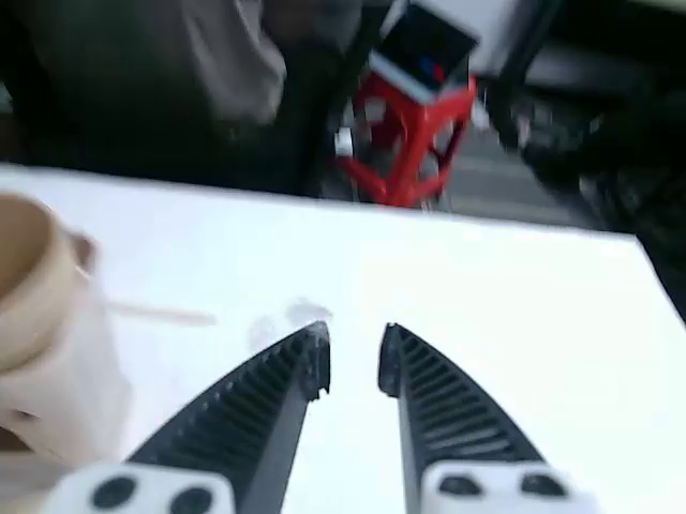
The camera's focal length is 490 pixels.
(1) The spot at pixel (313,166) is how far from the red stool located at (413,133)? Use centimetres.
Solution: 50.5 cm
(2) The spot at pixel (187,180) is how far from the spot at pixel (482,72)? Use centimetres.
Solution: 151.1 cm
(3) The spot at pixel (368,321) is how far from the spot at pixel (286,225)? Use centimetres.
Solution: 13.0 cm
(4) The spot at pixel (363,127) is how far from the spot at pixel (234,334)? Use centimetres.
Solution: 108.8 cm
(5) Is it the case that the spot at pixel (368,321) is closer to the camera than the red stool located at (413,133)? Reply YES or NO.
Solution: YES
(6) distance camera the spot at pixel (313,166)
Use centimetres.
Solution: 69.6 cm
